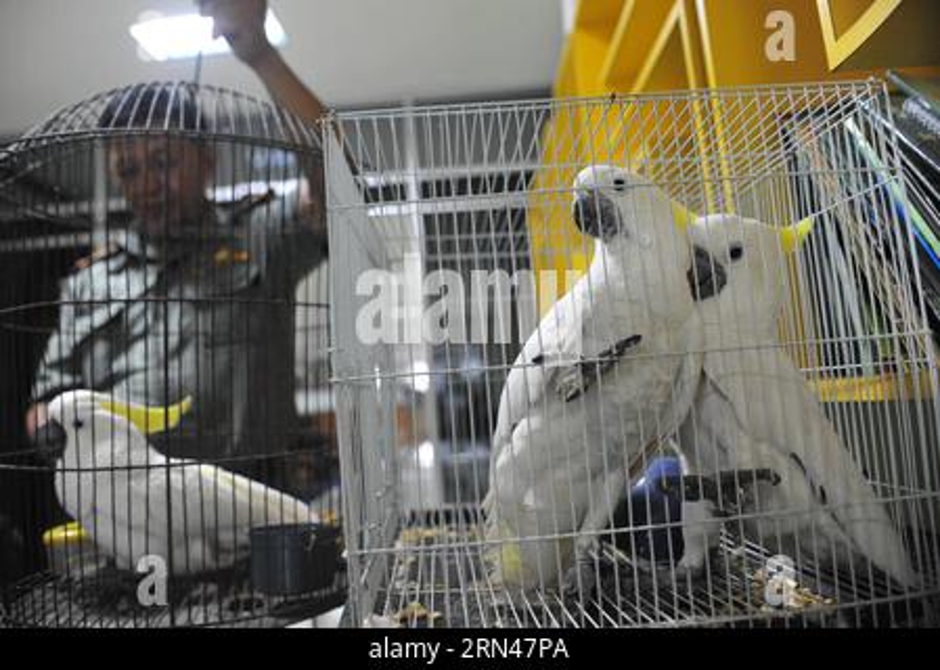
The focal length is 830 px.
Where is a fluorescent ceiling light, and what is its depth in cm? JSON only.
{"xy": [191, 36], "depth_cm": 331.7}
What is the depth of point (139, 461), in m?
2.638
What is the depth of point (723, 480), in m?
2.035
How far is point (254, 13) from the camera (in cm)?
314.5
